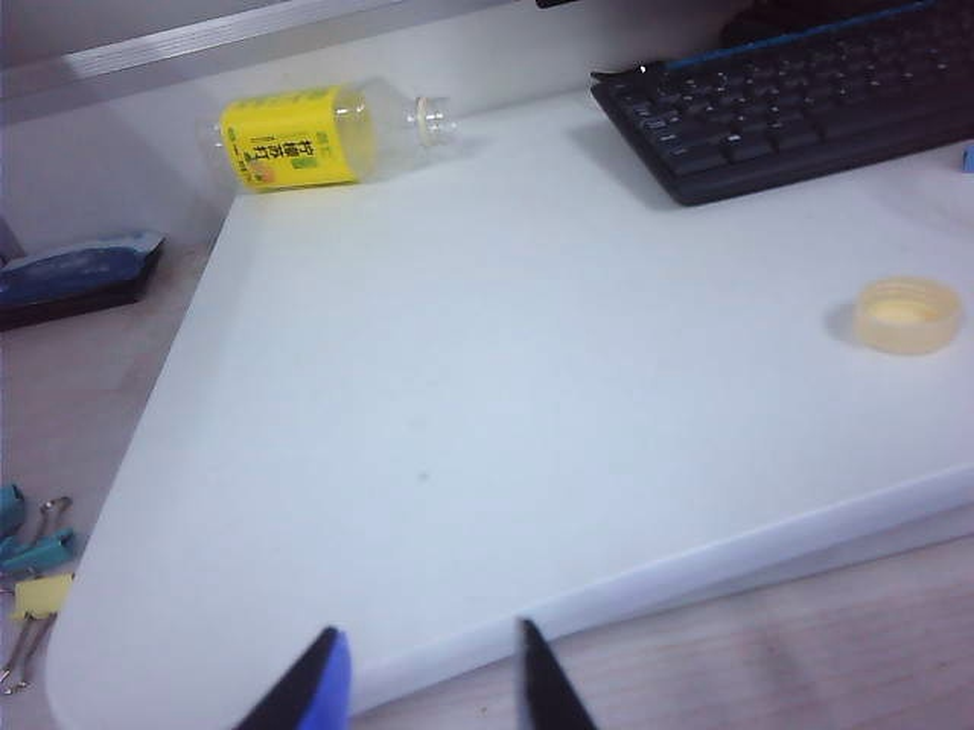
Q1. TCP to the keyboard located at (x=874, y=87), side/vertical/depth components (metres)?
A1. Right 0.209 m, then up 0.030 m, then forward 0.340 m

